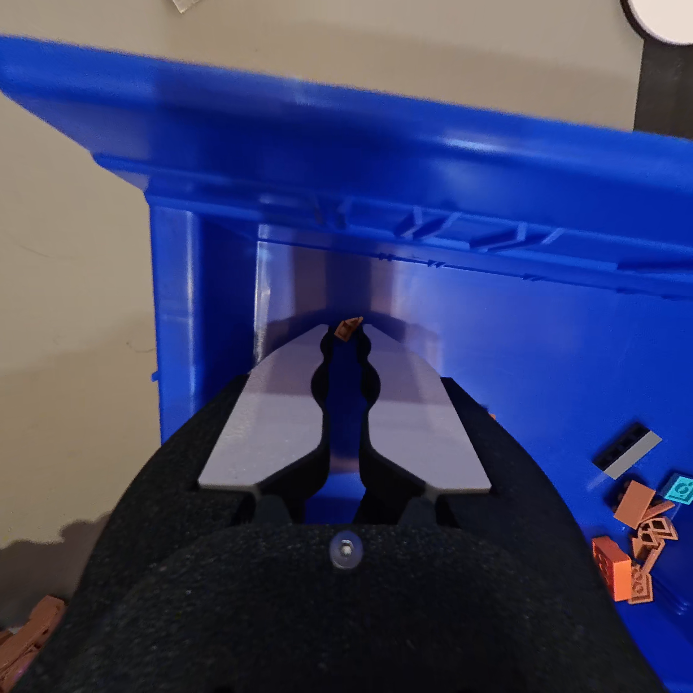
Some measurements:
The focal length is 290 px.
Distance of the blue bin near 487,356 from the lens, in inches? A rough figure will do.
6
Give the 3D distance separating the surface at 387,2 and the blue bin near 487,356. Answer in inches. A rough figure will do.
6
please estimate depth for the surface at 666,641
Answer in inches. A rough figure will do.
6
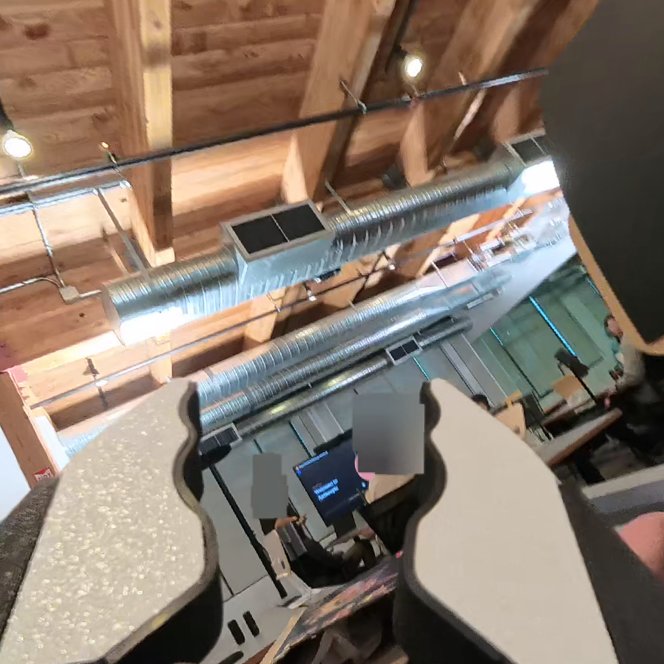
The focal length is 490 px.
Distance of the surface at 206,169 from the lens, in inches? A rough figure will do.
140
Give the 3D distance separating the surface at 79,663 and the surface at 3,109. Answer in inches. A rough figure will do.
118
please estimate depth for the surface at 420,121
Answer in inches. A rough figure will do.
174
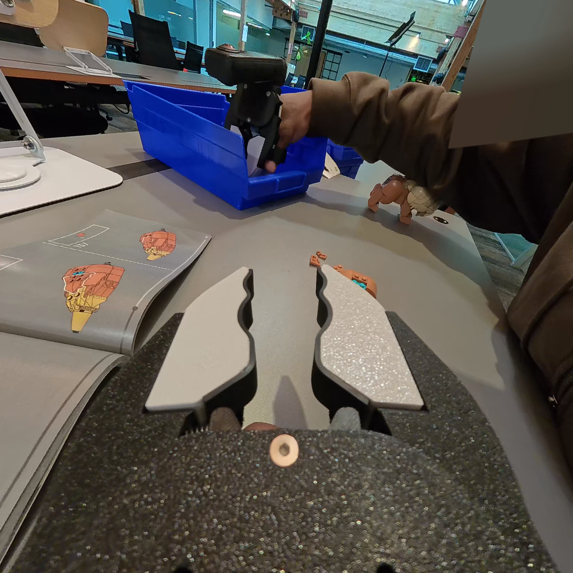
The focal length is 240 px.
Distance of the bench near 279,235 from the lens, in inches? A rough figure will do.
13
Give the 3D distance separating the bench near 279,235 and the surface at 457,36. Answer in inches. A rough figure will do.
289
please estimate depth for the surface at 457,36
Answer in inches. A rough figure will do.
186
